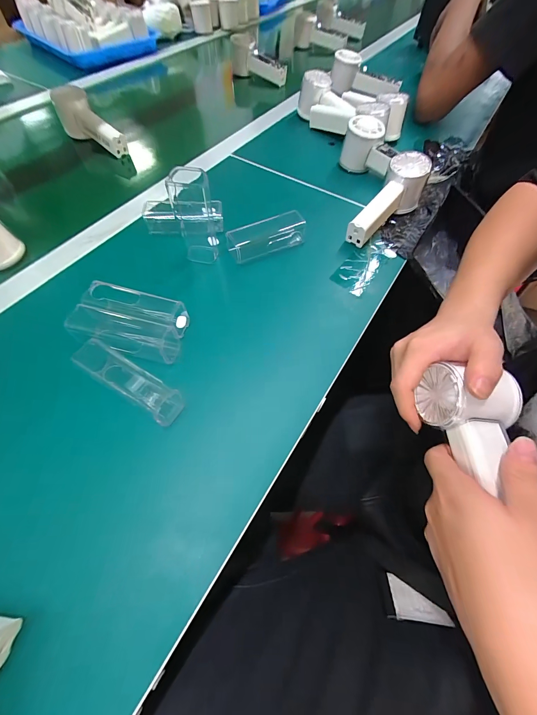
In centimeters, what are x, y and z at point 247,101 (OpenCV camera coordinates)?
(-5.8, -69.6, 76.8)

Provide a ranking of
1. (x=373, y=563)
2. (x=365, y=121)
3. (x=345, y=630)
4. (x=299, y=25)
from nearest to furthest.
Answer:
(x=345, y=630), (x=373, y=563), (x=365, y=121), (x=299, y=25)

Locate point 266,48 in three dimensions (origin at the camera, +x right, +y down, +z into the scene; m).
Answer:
(-0.007, -1.231, 1.127)

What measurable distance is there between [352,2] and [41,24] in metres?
1.611

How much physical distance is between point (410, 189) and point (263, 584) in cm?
52.0

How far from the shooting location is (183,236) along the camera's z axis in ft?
1.254

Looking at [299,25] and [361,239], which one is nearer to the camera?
[361,239]

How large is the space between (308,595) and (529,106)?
0.776m

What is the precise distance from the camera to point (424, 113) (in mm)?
549

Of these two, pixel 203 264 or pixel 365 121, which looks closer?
pixel 203 264

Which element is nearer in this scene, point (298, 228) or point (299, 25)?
point (298, 228)

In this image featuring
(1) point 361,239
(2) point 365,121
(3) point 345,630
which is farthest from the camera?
(2) point 365,121

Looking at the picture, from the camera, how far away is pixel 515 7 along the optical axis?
1.371ft

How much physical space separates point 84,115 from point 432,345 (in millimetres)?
683

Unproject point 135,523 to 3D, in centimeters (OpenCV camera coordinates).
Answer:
(-13.8, 17.2, 29.2)

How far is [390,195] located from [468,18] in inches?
20.23

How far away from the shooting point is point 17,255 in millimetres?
373

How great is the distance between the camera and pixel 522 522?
0.164 meters

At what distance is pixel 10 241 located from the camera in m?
0.362

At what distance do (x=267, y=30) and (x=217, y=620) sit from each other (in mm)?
1627

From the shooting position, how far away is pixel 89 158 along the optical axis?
553mm

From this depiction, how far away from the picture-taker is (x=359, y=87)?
604 mm

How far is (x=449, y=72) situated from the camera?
49.2 centimetres
